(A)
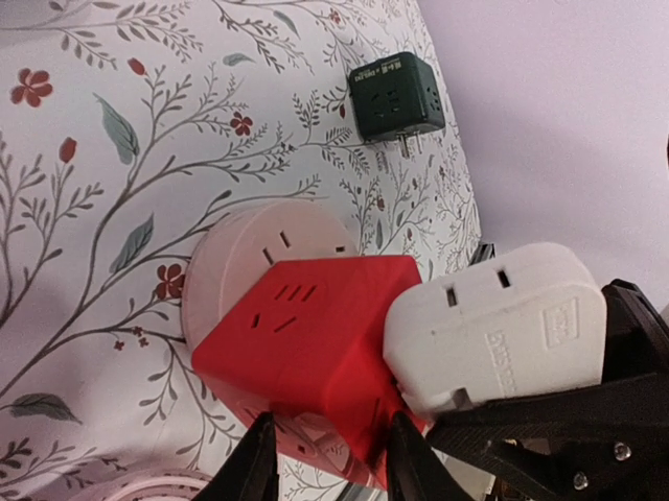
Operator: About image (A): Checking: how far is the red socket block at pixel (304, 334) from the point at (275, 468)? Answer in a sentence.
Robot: The straight-line distance between the red socket block at pixel (304, 334) and the point at (275, 468) is 4.1 cm.
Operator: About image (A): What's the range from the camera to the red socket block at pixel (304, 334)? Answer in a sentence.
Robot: The camera is separated from the red socket block at pixel (304, 334) by 9.7 cm.
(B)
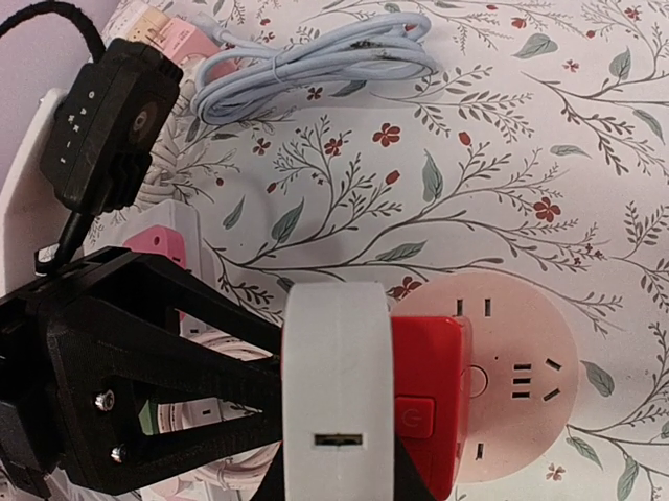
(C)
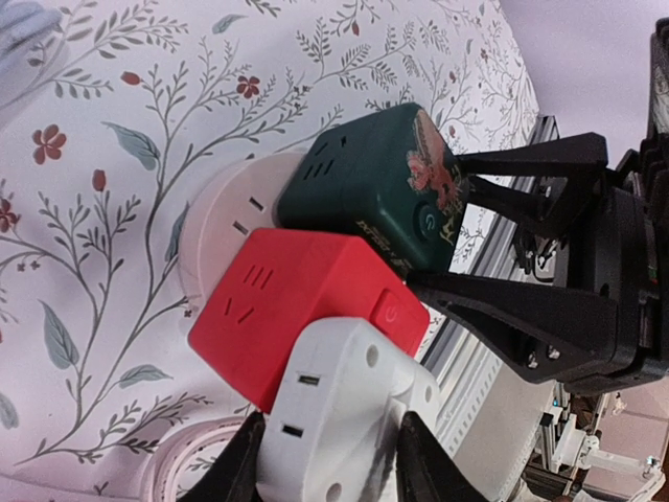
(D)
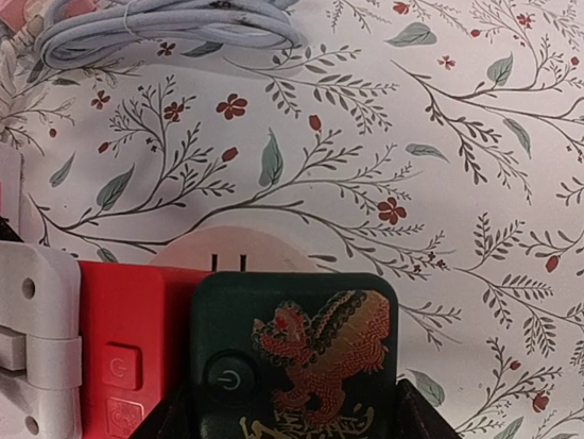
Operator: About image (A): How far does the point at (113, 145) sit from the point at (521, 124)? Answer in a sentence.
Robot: The distance of the point at (521, 124) from the point at (113, 145) is about 59.1 cm.
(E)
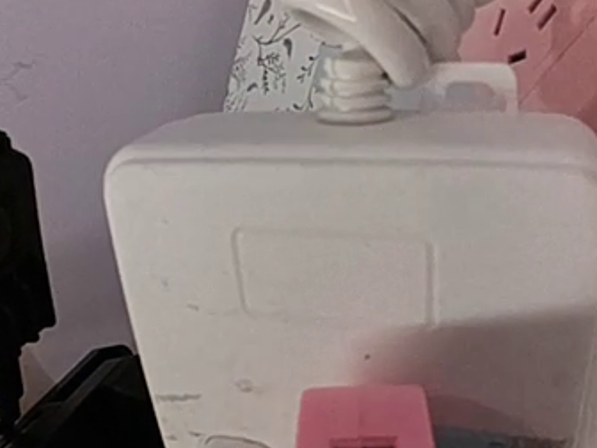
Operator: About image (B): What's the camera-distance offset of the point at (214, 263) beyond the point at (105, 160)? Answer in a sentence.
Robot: Taking the point at (105, 160) as the reference, the point at (214, 263) is farther away by 16.0 cm.
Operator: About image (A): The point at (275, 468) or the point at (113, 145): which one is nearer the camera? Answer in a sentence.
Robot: In the comparison between the point at (275, 468) and the point at (113, 145), the closer to the camera is the point at (275, 468).
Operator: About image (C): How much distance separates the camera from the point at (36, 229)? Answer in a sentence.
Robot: The distance between the lens and the point at (36, 229) is 11.4 cm.
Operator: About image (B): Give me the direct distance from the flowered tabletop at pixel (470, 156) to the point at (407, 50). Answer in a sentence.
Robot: The flowered tabletop at pixel (470, 156) and the point at (407, 50) sit about 7.0 cm from each other.
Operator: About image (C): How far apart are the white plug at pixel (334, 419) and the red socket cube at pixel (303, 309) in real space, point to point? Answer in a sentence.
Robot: The red socket cube at pixel (303, 309) lies at a distance from the white plug at pixel (334, 419) of about 3.4 cm.
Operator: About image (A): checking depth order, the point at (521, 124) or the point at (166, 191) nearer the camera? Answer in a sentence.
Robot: Checking the point at (521, 124) against the point at (166, 191), the one with less depth is the point at (166, 191).
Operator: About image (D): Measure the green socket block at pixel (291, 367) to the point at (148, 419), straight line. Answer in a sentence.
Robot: The direct distance between the green socket block at pixel (291, 367) and the point at (148, 419) works out to 3.8 cm.
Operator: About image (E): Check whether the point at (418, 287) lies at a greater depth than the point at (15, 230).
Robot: no
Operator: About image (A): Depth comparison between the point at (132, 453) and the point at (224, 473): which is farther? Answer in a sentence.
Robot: Comparing the point at (132, 453) with the point at (224, 473), the object at greater depth is the point at (132, 453).
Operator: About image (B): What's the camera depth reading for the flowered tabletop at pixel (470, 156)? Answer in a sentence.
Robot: The flowered tabletop at pixel (470, 156) sits 18.9 cm from the camera.
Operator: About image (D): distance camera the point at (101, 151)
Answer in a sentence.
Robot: From where the picture was taken, the point at (101, 151) is about 19.9 cm away.
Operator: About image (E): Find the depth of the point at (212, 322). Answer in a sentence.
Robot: The point at (212, 322) has a depth from the camera of 9.6 cm.
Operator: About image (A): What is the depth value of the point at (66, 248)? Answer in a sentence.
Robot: The point at (66, 248) appears at a camera distance of 10.2 cm.
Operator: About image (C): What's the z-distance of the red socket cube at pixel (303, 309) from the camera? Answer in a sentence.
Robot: The distance from the camera to the red socket cube at pixel (303, 309) is 9.8 cm.
